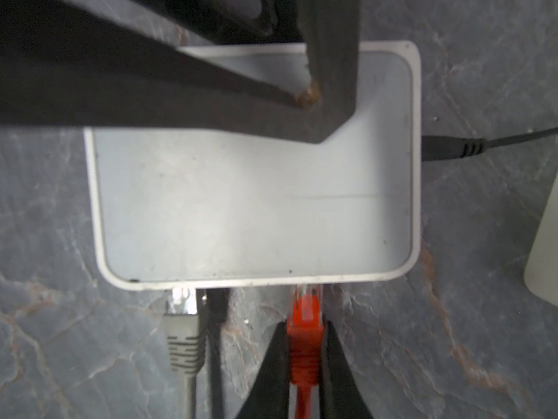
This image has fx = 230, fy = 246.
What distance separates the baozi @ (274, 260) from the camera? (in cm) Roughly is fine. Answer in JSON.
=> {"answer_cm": null}
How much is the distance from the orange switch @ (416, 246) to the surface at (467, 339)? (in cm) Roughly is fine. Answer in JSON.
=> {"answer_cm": null}
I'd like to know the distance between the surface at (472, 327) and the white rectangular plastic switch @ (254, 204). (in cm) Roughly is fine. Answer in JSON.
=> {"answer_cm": 11}
